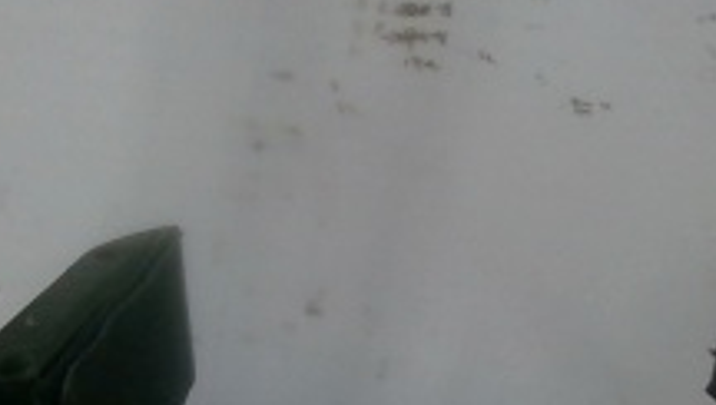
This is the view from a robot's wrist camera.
the spot at (x=296, y=61) depth (from camera):
31 centimetres.
the spot at (x=4, y=353) depth (from camera):
7 centimetres.
the spot at (x=339, y=283) depth (from camera):
32 centimetres.
the spot at (x=147, y=114) depth (from camera):
32 centimetres.
